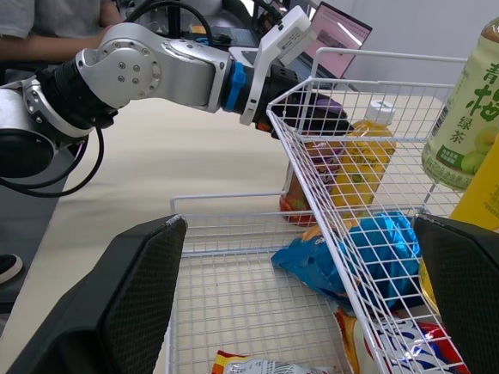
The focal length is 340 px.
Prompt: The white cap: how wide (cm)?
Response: Around 2.9 centimetres across.

